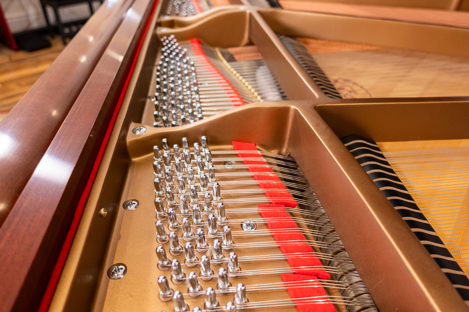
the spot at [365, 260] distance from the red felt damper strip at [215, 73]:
435 millimetres
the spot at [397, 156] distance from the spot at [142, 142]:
346 millimetres
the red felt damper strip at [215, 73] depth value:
729 millimetres
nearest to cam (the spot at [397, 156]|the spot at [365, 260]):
The spot at [365, 260]
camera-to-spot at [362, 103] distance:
527 millimetres
